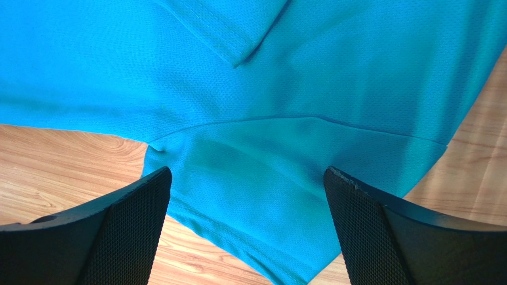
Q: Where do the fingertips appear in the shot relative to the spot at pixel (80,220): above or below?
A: In the shot, the fingertips are above the spot at pixel (80,220).
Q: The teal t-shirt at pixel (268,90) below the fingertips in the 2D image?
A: No.
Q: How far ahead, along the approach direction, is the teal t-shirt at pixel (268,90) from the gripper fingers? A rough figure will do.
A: Roughly 4 centimeters ahead of the tips.
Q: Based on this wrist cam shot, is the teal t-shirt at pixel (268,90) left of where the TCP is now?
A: No.
